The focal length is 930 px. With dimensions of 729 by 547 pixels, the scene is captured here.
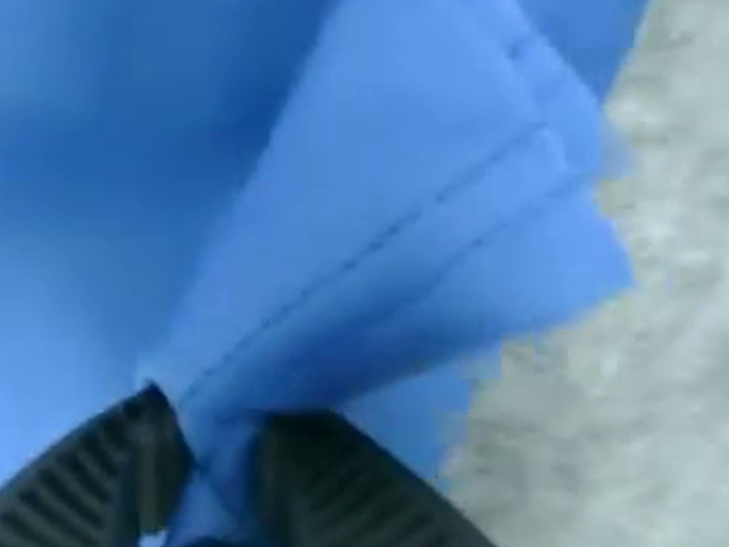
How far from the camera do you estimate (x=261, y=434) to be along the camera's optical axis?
0.124 metres

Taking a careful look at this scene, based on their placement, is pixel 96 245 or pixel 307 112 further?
pixel 96 245

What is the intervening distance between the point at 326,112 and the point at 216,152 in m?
0.037

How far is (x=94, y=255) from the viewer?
0.156 metres

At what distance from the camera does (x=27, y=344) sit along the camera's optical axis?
159mm

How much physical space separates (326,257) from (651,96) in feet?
0.222

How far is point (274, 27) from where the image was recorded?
0.148m

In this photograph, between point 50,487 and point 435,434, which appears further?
point 435,434

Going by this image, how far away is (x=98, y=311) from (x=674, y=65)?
0.338 ft

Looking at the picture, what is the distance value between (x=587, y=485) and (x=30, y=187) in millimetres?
108

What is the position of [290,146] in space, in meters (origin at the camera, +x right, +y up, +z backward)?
(-0.010, 0.017, -0.122)

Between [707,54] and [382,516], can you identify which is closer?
[382,516]

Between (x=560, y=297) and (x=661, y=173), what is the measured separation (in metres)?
0.044

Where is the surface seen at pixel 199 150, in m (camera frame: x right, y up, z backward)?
(-0.027, 0.020, -0.152)

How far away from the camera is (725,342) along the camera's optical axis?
160mm

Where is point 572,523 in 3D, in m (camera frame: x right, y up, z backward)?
(0.035, -0.042, -0.166)

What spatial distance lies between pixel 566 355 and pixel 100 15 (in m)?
0.096

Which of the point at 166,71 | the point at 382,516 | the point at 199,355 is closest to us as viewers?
the point at 382,516

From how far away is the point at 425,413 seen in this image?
0.506 ft

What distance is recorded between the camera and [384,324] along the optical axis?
0.125m

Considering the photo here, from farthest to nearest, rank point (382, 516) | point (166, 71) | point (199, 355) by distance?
1. point (166, 71)
2. point (199, 355)
3. point (382, 516)

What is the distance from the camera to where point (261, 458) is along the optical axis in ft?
0.398

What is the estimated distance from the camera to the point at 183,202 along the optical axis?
0.503 ft
